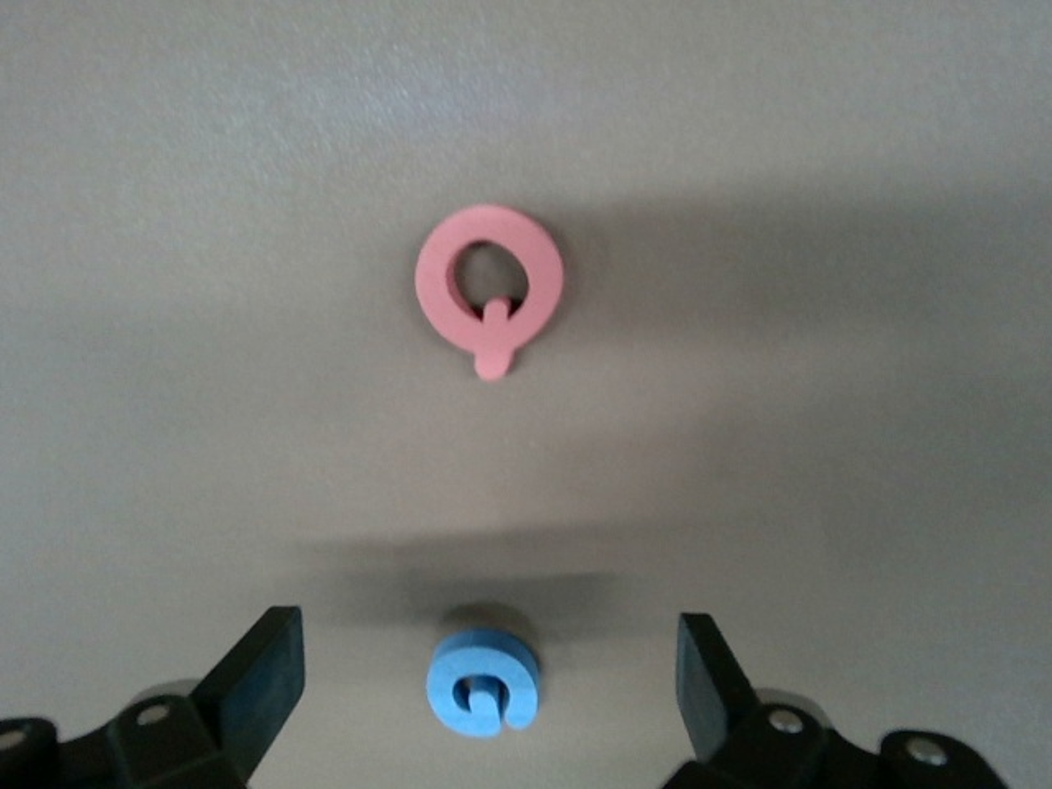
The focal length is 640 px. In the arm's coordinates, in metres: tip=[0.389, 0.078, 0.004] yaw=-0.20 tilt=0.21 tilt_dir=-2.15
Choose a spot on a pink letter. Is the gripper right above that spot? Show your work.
Pink letter: pixel (490, 304)
Where the gripper would land: (498, 609)
Gap right in the picture ≈ 0.002 m
Gap up in the picture ≈ 0.086 m
Picture right, in the arm's axes = (cos(yaw), sin(yaw)) = (cos(-0.20), sin(-0.20)) = (0.980, -0.199)
Picture up, in the arm's axes = (-sin(yaw), cos(yaw)) = (0.199, 0.980)
Move = gap right · picture right + gap up · picture up = 0.002 · (0.980, -0.199) + 0.086 · (0.199, 0.980) = (0.019, 0.084) m
New position = tip + move = (0.389, 0.078) + (0.019, 0.084) = (0.408, 0.162) m
Length of the move = √(0.019² + 0.084²) = 0.086 m
Lined up (within 0.02 m)? 0.086 ≥ 0.02, so no
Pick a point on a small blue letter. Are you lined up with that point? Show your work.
Small blue letter: pixel (484, 687)
Where the gripper would land: (498, 609)
Gap right in the picture ≈ -0.004 m
Gap up in the picture ≈ -0.023 m
Picture right, in the arm's axes = (cos(yaw), sin(yaw)) = (cos(-0.20), sin(-0.20)) = (0.980, -0.199)
Picture up, in the arm's axes = (-sin(yaw), cos(yaw)) = (0.199, 0.980)
Move = gap right · picture right + gap up · picture up = -0.004 · (0.980, -0.199) + (-0.023) · (0.199, 0.980) = (-0.008, -0.022) m
New position = tip + move = (0.389, 0.078) + (-0.008, -0.022) = (0.381, 0.056) m
Length of the move = √((-0.008)² + (-0.022)²) = 0.023 m
Lined up (within 0.02 m)? 0.023 ≥ 0.02, so no
